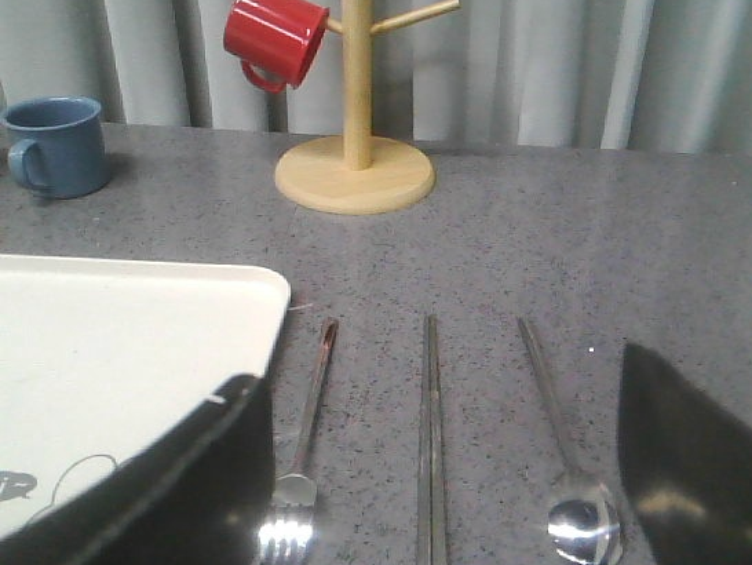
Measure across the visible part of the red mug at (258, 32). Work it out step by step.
Real span ≈ 7.1 cm
Edges: (228, 19), (313, 57)
Apparent span = √((313 − 228)² + (57 − 19)²) = 93 px
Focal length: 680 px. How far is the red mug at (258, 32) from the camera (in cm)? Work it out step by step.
Depth = focal length × real span ÷ apparent span = 680 × 7.1 ÷ 93 = 51.9 cm
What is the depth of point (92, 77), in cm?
72.3
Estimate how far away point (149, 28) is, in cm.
67.9
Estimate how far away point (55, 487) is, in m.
0.336
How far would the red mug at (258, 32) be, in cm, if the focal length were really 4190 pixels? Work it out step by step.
Depth = focal length × real span ÷ apparent span = 4190 × 7.1 ÷ 93 = 319.9 cm
